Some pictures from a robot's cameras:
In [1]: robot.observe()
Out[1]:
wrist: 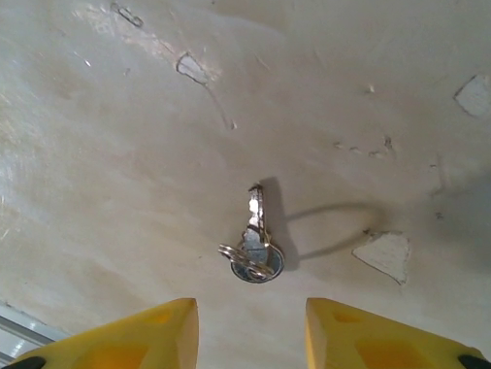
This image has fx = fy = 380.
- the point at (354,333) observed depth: 73 mm
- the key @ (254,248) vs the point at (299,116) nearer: the point at (299,116)
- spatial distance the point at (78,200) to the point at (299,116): 67 mm
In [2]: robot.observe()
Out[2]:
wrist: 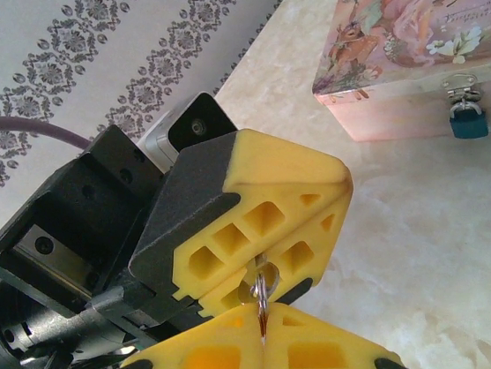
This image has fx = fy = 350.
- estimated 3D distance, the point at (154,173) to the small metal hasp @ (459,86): 224 mm
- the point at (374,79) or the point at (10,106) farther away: the point at (10,106)
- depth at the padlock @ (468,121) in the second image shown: 263 mm
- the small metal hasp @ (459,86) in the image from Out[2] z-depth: 244 mm
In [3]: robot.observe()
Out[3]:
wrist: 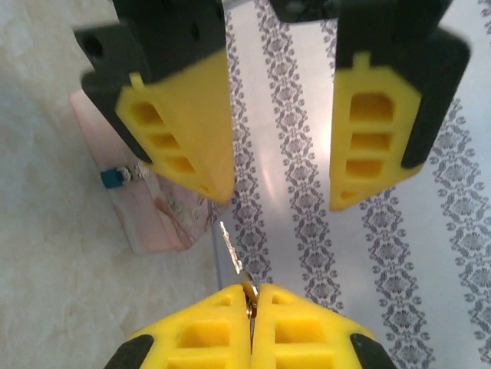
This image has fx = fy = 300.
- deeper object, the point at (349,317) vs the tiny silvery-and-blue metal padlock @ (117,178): the point at (349,317)
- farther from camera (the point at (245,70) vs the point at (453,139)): the point at (245,70)
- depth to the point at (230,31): 738 mm
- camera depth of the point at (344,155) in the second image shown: 371 mm
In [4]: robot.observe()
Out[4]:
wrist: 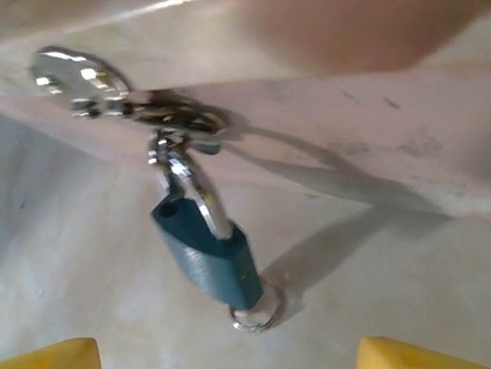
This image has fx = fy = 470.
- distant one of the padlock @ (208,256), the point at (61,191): the point at (61,191)
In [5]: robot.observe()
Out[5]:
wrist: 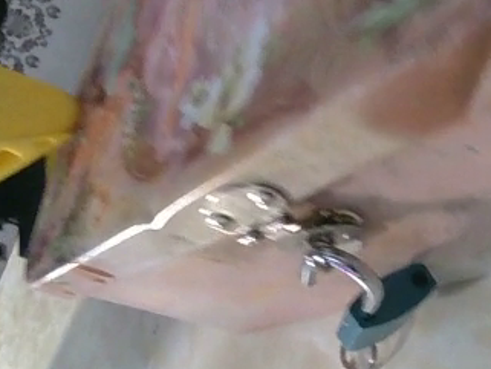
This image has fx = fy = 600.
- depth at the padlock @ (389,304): 149 mm
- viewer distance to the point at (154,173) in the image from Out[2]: 156 mm
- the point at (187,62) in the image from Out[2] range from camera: 632 mm
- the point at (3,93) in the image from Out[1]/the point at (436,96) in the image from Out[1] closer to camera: the point at (436,96) in the image from Out[1]
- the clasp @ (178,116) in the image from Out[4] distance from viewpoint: 84 mm
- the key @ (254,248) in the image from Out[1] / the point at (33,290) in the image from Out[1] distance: 88 mm
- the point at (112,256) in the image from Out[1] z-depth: 117 mm
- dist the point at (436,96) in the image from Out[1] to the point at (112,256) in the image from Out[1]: 97 mm
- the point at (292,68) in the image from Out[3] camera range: 667 mm
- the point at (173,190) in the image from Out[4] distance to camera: 103 mm
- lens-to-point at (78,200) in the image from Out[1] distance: 107 mm
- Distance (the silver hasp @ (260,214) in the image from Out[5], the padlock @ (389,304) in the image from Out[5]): 46 mm
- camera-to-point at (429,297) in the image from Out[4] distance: 105 mm
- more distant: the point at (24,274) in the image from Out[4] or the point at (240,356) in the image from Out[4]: the point at (24,274) in the image from Out[4]
